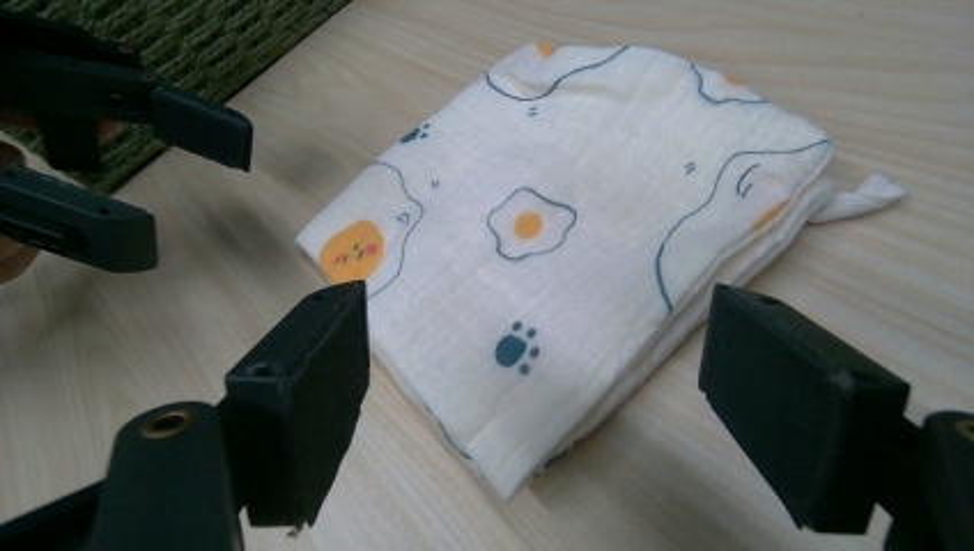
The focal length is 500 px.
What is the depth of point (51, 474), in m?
0.20
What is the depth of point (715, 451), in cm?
13.5
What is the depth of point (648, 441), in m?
0.14
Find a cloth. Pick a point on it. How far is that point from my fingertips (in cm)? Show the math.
Where the fingertips would meet: pixel (525, 304), depth ≈ 11.2 cm
Cloth: pixel (607, 184), depth ≈ 17.5 cm
Ahead = object depth − fingertip depth = 17.5 − 11.2 = 6.3 cm
Right of the fingertips ≈ 3.4 cm
Down from the fingertips ≈ -3.8 cm
Distance = √(ahead² + right² + down²) = √(6.3² + 3.4² + (-3.8)²) = 8.1 cm
